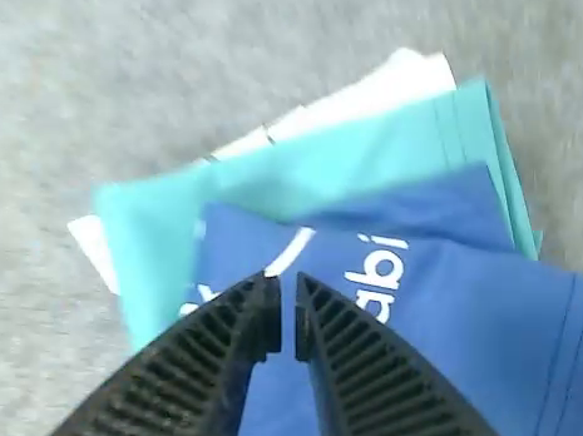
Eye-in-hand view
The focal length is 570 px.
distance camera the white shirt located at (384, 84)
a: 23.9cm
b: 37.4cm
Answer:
a
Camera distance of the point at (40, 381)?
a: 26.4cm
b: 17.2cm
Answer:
a
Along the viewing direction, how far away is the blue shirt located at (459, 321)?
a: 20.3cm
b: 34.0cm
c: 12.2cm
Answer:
a
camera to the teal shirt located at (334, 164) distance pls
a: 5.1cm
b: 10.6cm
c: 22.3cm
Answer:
c
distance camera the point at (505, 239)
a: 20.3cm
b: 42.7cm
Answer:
a
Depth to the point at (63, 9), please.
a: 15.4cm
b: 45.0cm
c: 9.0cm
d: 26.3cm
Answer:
d
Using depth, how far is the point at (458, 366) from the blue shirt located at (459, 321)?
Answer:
1.6cm.
